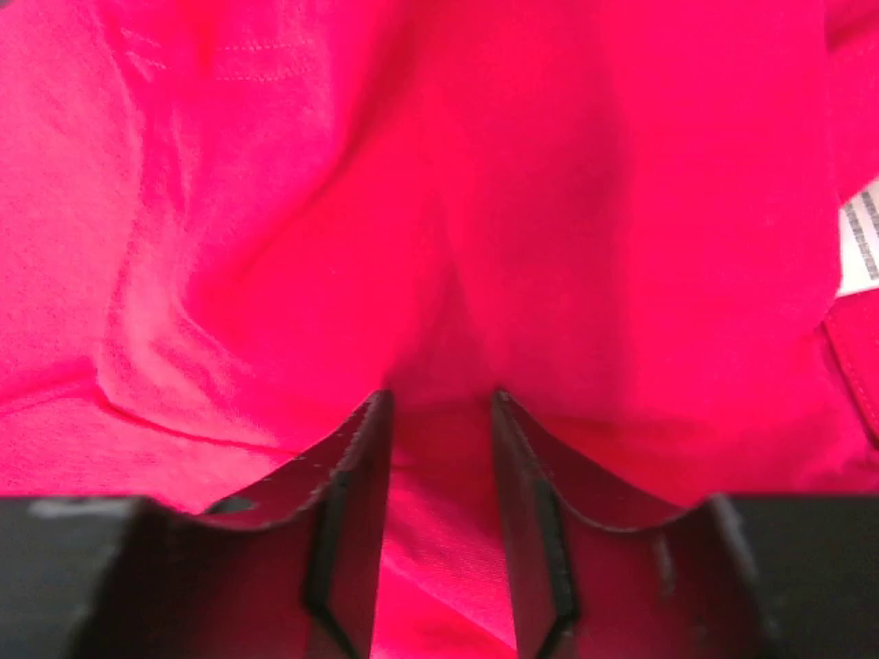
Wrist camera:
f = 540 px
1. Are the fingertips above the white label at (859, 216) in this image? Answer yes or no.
No.
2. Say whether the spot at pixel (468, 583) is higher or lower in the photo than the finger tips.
Lower.
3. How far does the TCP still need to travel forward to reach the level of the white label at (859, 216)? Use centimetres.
2.1cm.
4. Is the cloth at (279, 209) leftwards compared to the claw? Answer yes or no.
Yes.
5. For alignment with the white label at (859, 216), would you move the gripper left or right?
Right.
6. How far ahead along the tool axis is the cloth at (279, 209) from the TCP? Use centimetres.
3.3cm.
